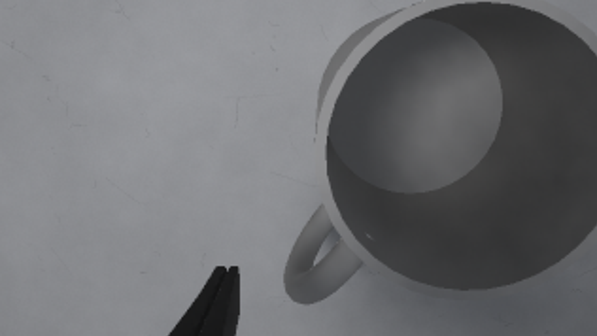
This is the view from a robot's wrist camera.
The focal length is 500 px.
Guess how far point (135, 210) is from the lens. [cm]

Roughly 23.5 cm

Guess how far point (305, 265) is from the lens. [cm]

Roughly 18.3 cm

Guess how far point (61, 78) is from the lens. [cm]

Roughly 22.1 cm

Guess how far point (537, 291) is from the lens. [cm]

Roughly 23.7 cm

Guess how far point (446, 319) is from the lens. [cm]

Roughly 24.2 cm

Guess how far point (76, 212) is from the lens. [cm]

Roughly 23.7 cm

